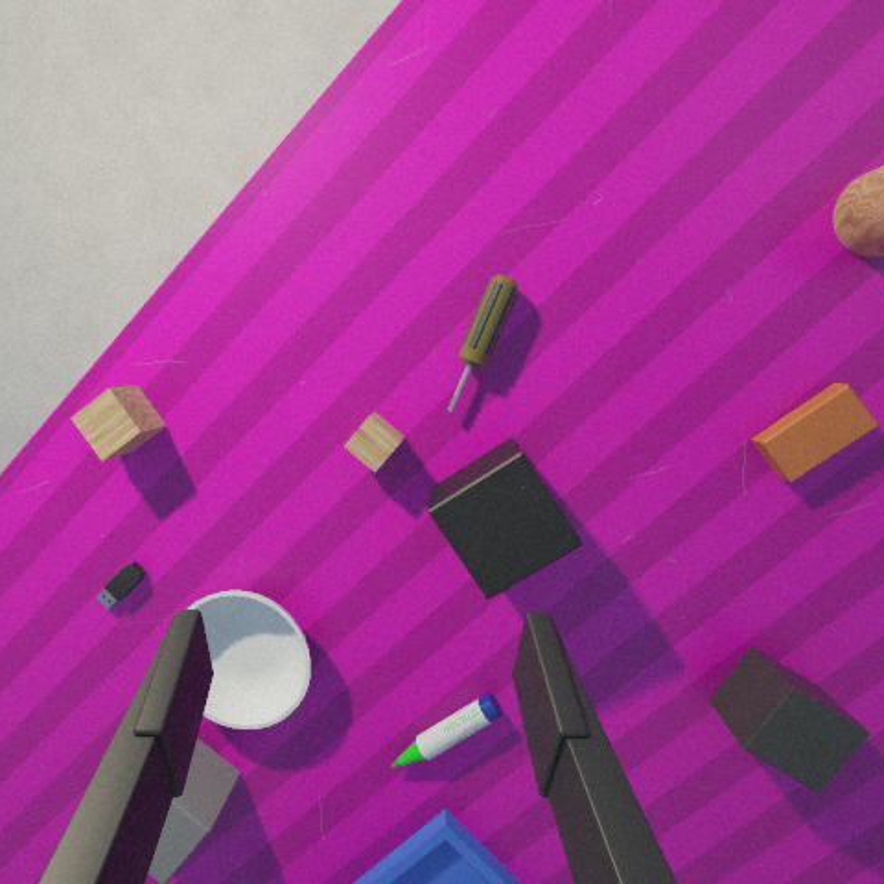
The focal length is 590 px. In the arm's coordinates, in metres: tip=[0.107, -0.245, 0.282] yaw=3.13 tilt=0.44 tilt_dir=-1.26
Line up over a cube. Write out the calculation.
Cube: at (374, 441)
Spot straight below the gripper: (424, 457)
Error right in the picture: about -0.028 m
Error up in the picture: about 0.013 m
Picture right, in the arm's axes = (cos(yaw), sin(yaw)) = (cos(3.13), sin(3.13)) = (-1.000, 0.012)
Picture up, in the arm's axes = (-sin(yaw), cos(yaw)) = (-0.012, -1.000)
Move = error right * picture right + error up * picture up = -0.028 * (-1.000, 0.012) + 0.013 * (-0.012, -1.000) = (0.028, -0.013) m
Target = tip + move = (0.107, -0.245) + (0.028, -0.013) = (0.135, -0.258) m
Length of the move = sqrt(0.028^2 + (-0.013)^2) = 0.031 m
Lined up already (within 0.02 m)? 0.031 >= 0.02, so no
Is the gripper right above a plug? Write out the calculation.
Plug: at (122, 584)
Spot straight below the gripper: (424, 457)
Error right in the picture: about -0.206 m
Error up in the picture: about -0.097 m
Picture right, in the arm's axes = (cos(yaw), sin(yaw)) = (cos(3.13), sin(3.13)) = (-1.000, 0.012)
Picture up, in the arm's axes = (-sin(yaw), cos(yaw)) = (-0.012, -1.000)
Move = error right * picture right + error up * picture up = -0.206 * (-1.000, 0.012) + (-0.097) * (-0.012, -1.000) = (0.207, 0.095) m
Target = tip + move = (0.107, -0.245) + (0.207, 0.095) = (0.314, -0.150) m
Length of the move = sqrt(0.207^2 + 0.095^2) = 0.228 m
Lined up (within 0.02 m)? 0.228 >= 0.02, so no
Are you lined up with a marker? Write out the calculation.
Marker: at (452, 730)
Spot straight below the gripper: (424, 457)
Error right in the picture: about 0.025 m
Error up in the picture: about -0.179 m
Picture right, in the arm's axes = (cos(yaw), sin(yaw)) = (cos(3.13), sin(3.13)) = (-1.000, 0.012)
Picture up, in the arm's axes = (-sin(yaw), cos(yaw)) = (-0.012, -1.000)
Move = error right * picture right + error up * picture up = 0.025 * (-1.000, 0.012) + (-0.179) * (-0.012, -1.000) = (-0.023, 0.179) m
Target = tip + move = (0.107, -0.245) + (-0.023, 0.179) = (0.084, -0.066) m
Length of the move = sqrt((-0.023)^2 + 0.179^2) = 0.180 m
Lined up (within 0.02 m)? 0.180 >= 0.02, so no
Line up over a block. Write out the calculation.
Block: at (118, 422)
Spot straight below the gripper: (424, 457)
Error right in the picture: about -0.188 m
Error up in the picture: about 0.020 m
Picture right, in the arm's axes = (cos(yaw), sin(yaw)) = (cos(3.13), sin(3.13)) = (-1.000, 0.012)
Picture up, in the arm's axes = (-sin(yaw), cos(yaw)) = (-0.012, -1.000)
Move = error right * picture right + error up * picture up = -0.188 * (-1.000, 0.012) + 0.020 * (-0.012, -1.000) = (0.188, -0.022) m
Target = tip + move = (0.107, -0.245) + (0.188, -0.022) = (0.295, -0.267) m
Length of the move = sqrt(0.188^2 + (-0.022)^2) = 0.189 m
Lined up already (within 0.02 m)? 0.189 >= 0.02, so no
